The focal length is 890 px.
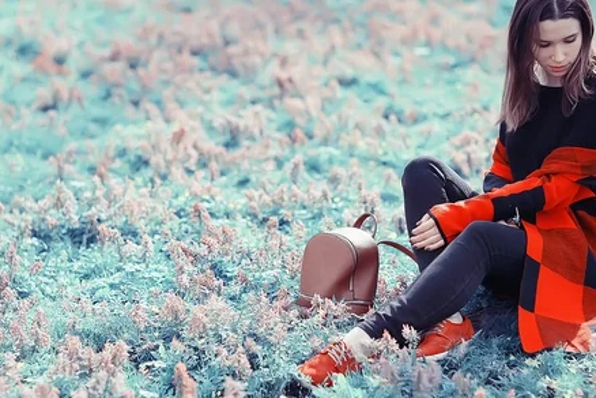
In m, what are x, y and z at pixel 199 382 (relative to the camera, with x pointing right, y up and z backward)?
(-0.46, -0.85, -4.10)

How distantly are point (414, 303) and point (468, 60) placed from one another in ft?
23.4

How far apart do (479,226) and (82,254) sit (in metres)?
2.77

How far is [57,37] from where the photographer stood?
1124 centimetres

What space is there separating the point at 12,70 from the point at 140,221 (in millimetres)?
4863

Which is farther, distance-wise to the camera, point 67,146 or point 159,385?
point 67,146

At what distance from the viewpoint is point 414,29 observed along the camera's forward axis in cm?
1161

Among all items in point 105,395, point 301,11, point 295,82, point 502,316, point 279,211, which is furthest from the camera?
point 301,11

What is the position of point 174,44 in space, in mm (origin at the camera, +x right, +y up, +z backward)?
(-1509, 1890, -10977)

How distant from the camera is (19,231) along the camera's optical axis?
6.13 meters

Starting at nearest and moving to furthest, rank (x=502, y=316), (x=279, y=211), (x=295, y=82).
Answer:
(x=502, y=316) → (x=279, y=211) → (x=295, y=82)

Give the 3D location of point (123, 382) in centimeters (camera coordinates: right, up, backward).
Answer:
(-74, -78, -376)

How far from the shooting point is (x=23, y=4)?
12689mm

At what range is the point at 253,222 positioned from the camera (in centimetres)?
629

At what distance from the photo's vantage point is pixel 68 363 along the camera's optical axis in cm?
396

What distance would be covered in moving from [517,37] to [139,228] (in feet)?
9.45

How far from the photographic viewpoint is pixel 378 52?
1088 centimetres

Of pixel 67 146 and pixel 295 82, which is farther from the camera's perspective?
pixel 295 82

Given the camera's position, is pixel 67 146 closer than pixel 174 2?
Yes

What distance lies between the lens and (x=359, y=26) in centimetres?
1200

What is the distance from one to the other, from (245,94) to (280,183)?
8.38ft

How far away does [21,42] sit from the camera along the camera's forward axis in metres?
11.1

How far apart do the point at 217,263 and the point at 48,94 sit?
467 centimetres
